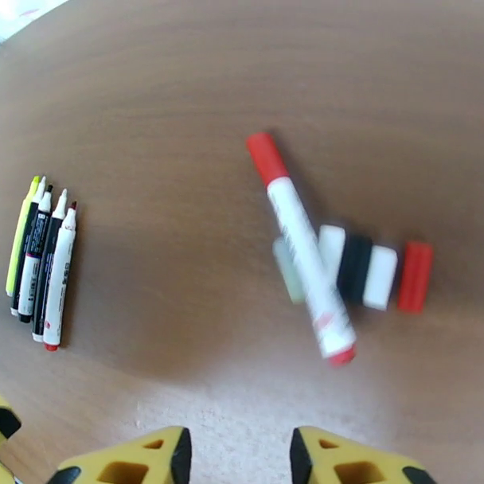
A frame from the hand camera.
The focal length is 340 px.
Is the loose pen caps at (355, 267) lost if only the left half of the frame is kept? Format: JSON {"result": "yes"}
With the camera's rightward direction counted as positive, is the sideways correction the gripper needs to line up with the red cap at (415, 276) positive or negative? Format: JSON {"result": "positive"}
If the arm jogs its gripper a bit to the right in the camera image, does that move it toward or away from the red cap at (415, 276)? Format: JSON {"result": "toward"}
